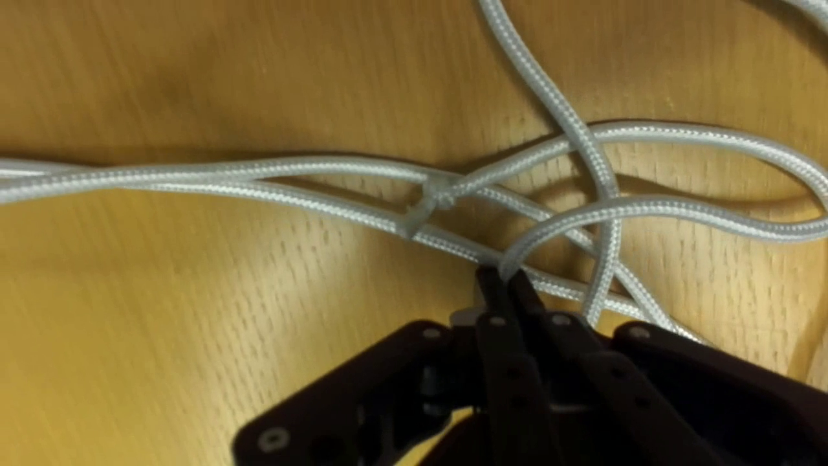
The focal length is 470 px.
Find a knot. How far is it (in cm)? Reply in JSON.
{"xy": [438, 198], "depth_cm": 16.3}
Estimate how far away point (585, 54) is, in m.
0.15
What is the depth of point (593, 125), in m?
0.16
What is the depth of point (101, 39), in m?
0.15
